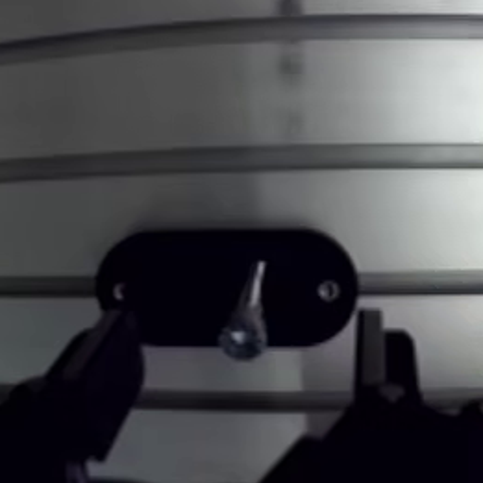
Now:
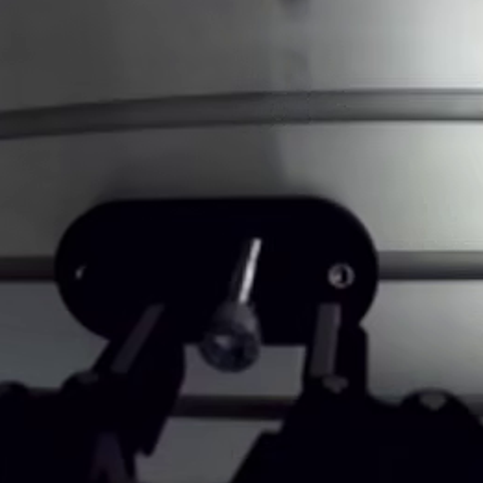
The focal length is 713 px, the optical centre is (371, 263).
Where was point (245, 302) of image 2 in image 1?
[254, 308]
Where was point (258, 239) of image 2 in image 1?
[263, 262]
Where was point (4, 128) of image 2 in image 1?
[51, 170]
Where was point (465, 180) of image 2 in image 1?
[428, 215]
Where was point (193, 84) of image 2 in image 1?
[211, 138]
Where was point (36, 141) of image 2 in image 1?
[79, 182]
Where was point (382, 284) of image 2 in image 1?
[360, 298]
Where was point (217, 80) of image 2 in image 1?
[230, 135]
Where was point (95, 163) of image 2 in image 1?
[129, 201]
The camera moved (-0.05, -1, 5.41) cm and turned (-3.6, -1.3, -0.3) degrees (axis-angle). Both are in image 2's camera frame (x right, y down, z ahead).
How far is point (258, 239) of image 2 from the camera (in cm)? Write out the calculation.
Same point in image 1: (263, 262)
Lens distortion: small
Corrected for the turn = (263, 262) rotated by (3.6, 1.3, 0.3) degrees = (279, 217)
Disparity in y = 217 - 239 = -22 px
Pixels from centre = 217 - 263 = -46 px
Depth = (focal length * move down - pixels from centre * move ahead) / disparity = (713 * (-1) - (-46) * 5.41) / (-22) = (-713 - (-248.86)) / (-22) = -464.14 / (-22) = 21.1 cm
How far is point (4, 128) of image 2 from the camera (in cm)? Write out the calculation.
Same point in image 1: (51, 170)
Lens distortion: too large to triangulate
Estimated depth ~ 21.7 cm
